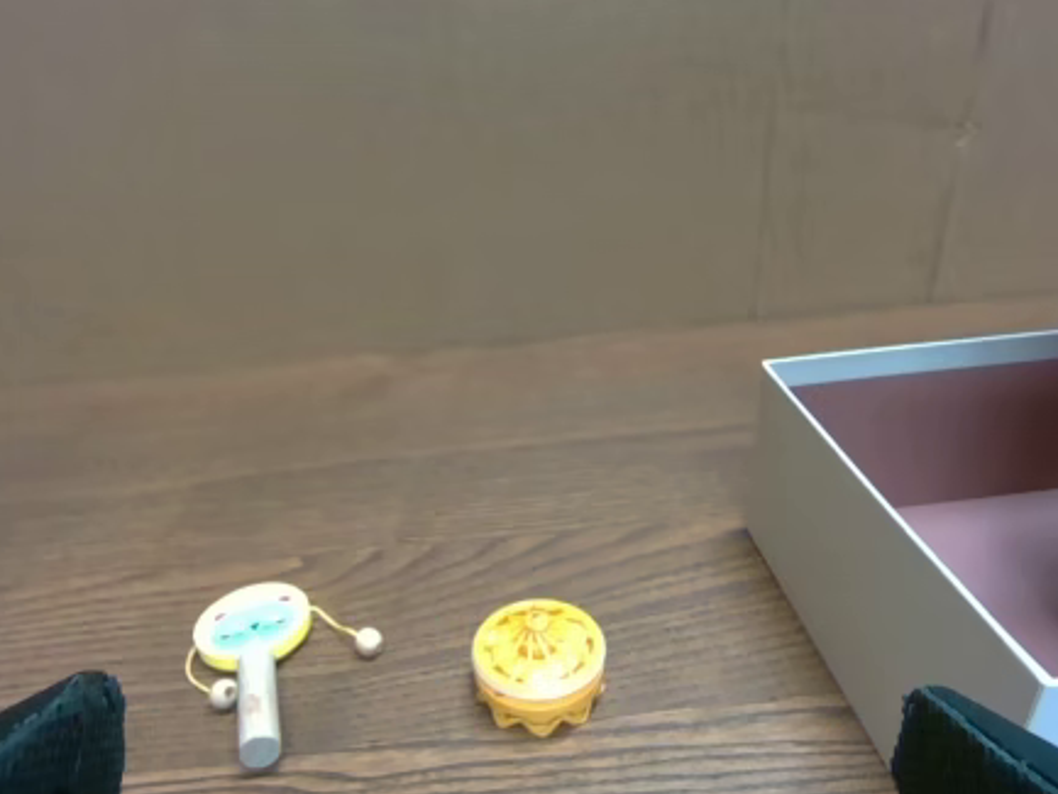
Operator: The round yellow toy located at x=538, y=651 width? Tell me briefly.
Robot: Maybe 48 mm.
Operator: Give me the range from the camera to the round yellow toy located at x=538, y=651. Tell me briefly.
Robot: Depth: 305 mm.
